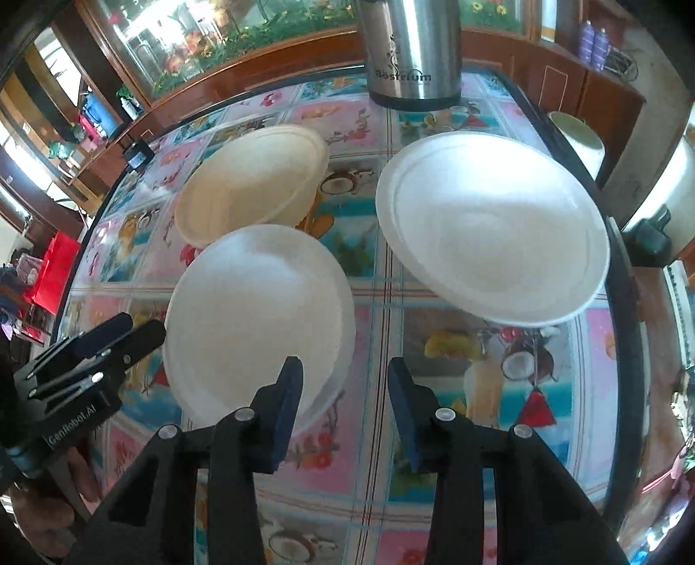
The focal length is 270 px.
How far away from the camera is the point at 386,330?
0.17 meters

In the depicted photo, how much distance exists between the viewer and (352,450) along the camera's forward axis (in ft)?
0.47

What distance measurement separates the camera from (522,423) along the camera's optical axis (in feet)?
0.41

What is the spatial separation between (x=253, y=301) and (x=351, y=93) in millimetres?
324

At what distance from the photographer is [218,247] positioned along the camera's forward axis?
15.8cm

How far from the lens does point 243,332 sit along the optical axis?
6.53 inches

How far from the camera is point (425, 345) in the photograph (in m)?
0.16

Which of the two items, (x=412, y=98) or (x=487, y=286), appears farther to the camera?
(x=412, y=98)

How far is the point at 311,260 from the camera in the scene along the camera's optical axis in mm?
146

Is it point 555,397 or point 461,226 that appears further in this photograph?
point 461,226

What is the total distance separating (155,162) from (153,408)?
452 mm

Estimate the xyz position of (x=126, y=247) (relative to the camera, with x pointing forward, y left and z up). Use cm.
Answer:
(28.2, 31.0, 6.7)

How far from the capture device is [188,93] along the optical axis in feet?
2.65

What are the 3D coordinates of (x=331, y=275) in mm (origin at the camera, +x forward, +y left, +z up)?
(136, 7, 10)

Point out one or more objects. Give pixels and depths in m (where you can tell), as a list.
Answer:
- cream bowl (256, 183): 0.251 m
- steel flask (413, 48)

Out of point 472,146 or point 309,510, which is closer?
point 309,510

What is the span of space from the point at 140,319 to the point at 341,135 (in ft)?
0.96

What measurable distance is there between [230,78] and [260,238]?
1169 mm
